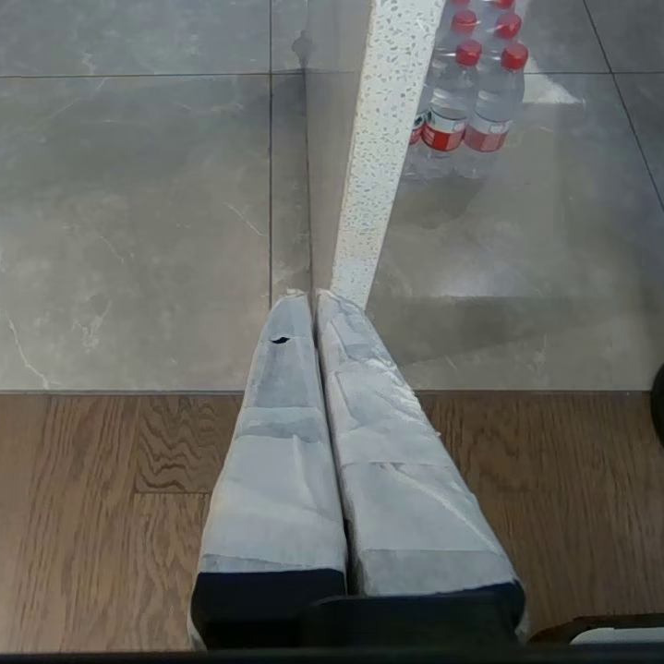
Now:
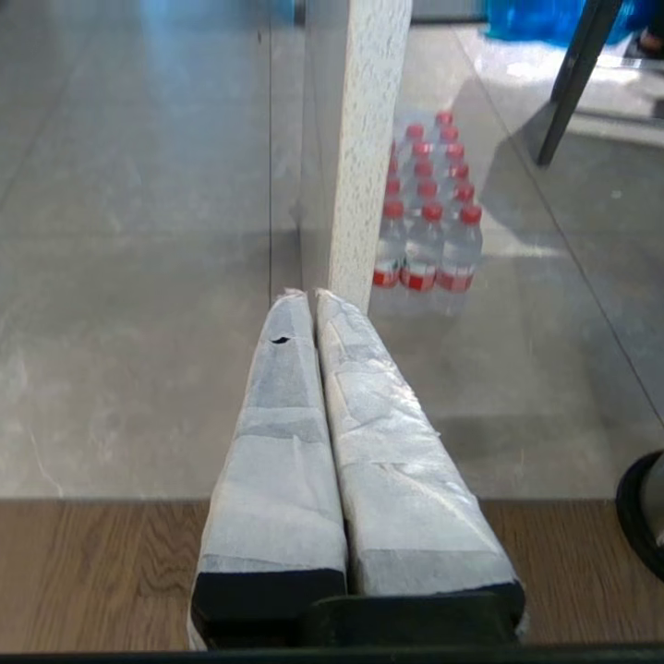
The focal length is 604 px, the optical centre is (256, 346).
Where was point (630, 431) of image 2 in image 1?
out of view
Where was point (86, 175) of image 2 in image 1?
out of view
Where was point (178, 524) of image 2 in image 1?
[174, 417]
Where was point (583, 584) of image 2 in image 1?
[596, 480]
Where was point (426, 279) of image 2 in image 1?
[453, 136]
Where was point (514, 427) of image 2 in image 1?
[539, 310]
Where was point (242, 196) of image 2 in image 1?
[237, 25]
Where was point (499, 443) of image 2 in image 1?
[520, 329]
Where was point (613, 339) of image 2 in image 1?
[658, 207]
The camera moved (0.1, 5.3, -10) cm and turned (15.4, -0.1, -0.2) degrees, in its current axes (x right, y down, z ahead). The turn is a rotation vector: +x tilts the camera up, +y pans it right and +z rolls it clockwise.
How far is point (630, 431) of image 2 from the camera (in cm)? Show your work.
In image 1: out of view, so can't triangulate
Depth by eye: about 92.1 cm
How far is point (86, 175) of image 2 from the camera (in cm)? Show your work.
In image 1: out of view, so can't triangulate
Depth by eye: about 143.9 cm
